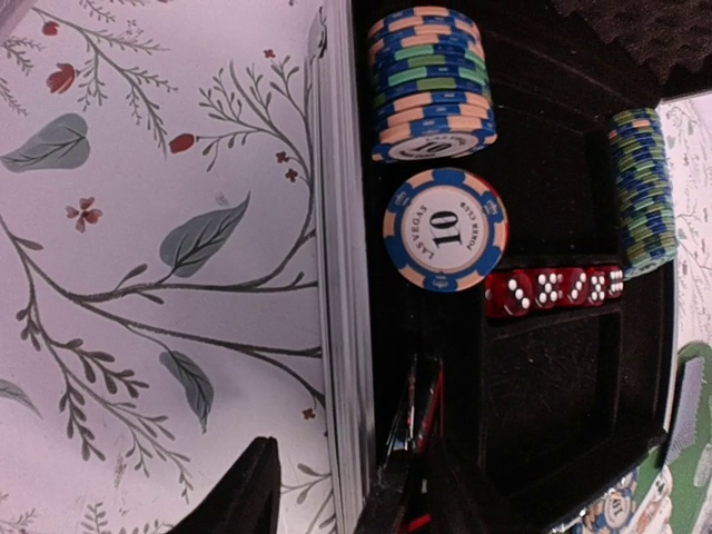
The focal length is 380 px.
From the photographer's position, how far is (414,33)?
0.302 ft

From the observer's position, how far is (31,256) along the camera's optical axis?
87 mm

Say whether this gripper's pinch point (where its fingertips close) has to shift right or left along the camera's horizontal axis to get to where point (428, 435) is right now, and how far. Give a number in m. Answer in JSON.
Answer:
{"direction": "right", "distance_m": 0.022}

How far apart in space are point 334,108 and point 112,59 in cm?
8.0

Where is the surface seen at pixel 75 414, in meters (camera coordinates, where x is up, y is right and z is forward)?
(-0.047, -0.086, 0.089)

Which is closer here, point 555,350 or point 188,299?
point 188,299

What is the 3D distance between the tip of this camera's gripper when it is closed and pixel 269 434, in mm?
33

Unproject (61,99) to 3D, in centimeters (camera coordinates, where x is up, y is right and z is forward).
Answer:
(5.3, -9.5, 9.1)

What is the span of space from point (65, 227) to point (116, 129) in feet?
0.112

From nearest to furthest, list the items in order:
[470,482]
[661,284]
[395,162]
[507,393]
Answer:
[470,482]
[395,162]
[507,393]
[661,284]

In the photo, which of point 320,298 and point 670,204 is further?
point 670,204

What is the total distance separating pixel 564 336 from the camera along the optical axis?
15.5 cm

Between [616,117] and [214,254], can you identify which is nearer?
[214,254]

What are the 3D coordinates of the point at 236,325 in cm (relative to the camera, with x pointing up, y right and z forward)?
(-1.9, -3.5, 11.0)

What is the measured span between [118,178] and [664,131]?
0.381 m

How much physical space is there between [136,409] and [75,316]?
0.034m

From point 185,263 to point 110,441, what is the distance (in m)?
0.062

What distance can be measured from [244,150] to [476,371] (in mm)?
104

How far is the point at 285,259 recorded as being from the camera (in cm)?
11.7

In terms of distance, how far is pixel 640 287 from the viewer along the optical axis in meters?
0.172

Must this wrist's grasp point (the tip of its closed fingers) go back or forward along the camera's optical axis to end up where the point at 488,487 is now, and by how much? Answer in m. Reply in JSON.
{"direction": "back", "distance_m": 0.029}

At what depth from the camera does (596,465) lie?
136 millimetres

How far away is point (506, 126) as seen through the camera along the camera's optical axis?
0.139 metres

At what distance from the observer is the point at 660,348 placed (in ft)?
0.545

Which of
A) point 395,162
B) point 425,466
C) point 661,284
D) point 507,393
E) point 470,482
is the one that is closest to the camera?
point 470,482

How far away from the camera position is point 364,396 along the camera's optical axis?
0.294 feet

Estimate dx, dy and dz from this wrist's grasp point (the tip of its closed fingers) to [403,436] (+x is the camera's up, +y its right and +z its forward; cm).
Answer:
(0.2, 1.4, 0.6)
